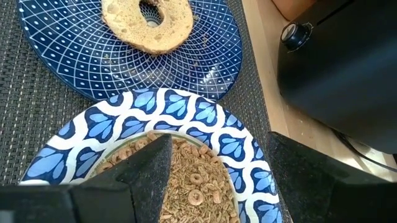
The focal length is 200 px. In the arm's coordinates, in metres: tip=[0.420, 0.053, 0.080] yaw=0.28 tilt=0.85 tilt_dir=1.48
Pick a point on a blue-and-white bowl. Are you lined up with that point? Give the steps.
Blue-and-white bowl: at (155, 117)
Going straight down, the gripper lands at: (179, 163)
Error right in the picture ≈ -0.025 m
Error up in the picture ≈ 0.034 m
Picture right, in the arm's axes = (cos(yaw), sin(yaw)) = (cos(0.28), sin(0.28)) = (0.961, 0.276)
Picture up, in the arm's axes = (-sin(yaw), cos(yaw)) = (-0.276, 0.961)
Move = error right × picture right + error up × picture up = -0.025 × (0.961, 0.276) + 0.034 × (-0.276, 0.961) = (-0.033, 0.026) m
New position = tip + move = (0.420, 0.053) + (-0.033, 0.026) = (0.387, 0.079) m
Length of the move = √((-0.033)² + 0.026²) = 0.042 m
Lined up (within 0.02 m)? 0.042 ≥ 0.02, so no
